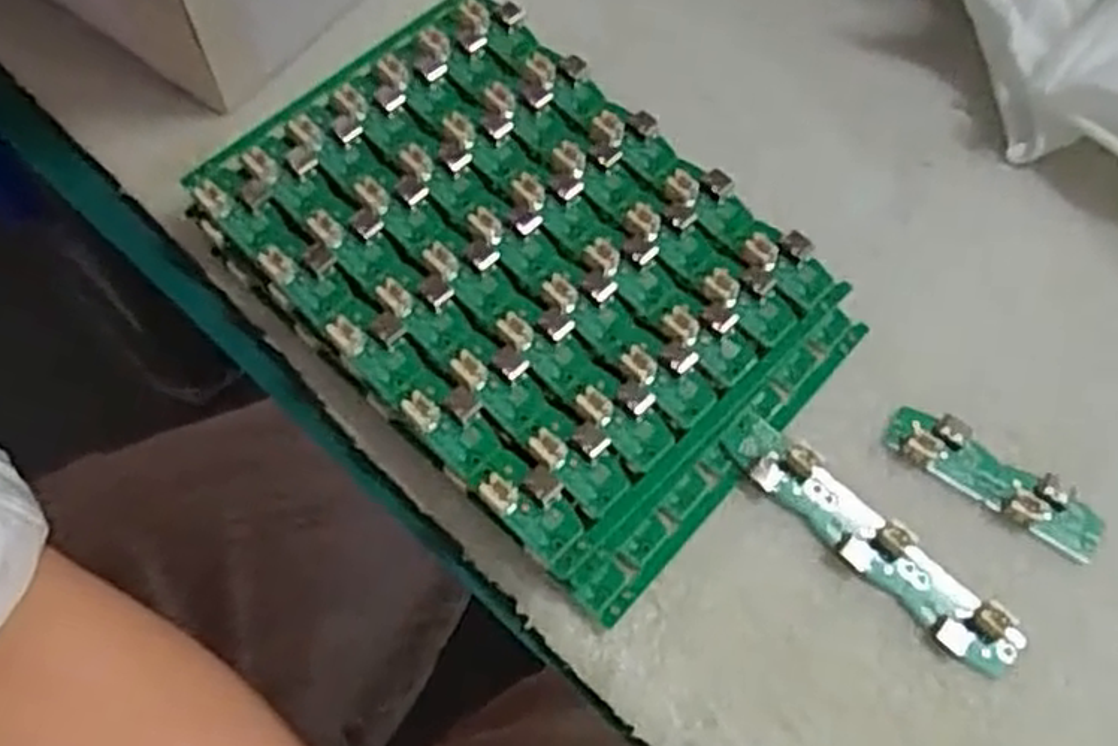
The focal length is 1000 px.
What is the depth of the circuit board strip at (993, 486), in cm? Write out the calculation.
Opposite edges: (889, 420), (1100, 542)
Actual span ≈ 6.7 cm
Apparent span = √((1100 − 889)² + (542 − 420)²) = 244 px
Distance = focal length × actual span ÷ apparent span = 1000 × 6.7 ÷ 244 = 27.5 cm
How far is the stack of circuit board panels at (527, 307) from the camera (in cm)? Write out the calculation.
Opposite edges: (317, 84), (737, 483)
Actual span ≈ 16.9 cm
Apparent span = √((737 − 317)² + (483 − 84)²) = 579 px
Distance = focal length × actual span ÷ apparent span = 1000 × 16.9 ÷ 579 = 29.2 cm
